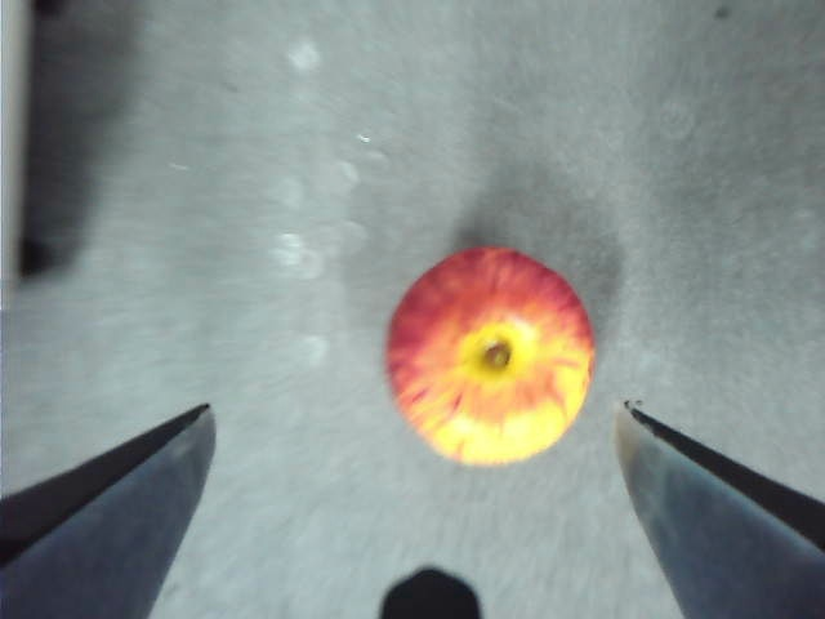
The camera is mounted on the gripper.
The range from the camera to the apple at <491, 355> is 7.3 in.
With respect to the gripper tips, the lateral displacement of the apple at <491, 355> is 0.9 in to the right.
